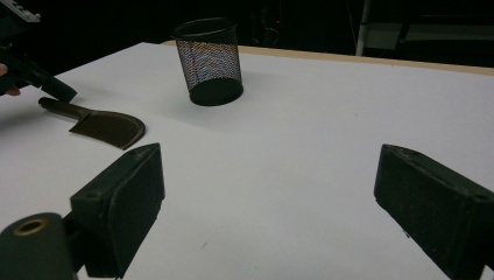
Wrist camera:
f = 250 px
1. To push the cup away from the dark brown comb, should I put my hand on the left or right side of the cup, as seen from the camera?
Left
2. To swap the dark brown comb and the cup, which way should someone at the camera slide the cup, right or left?
Left
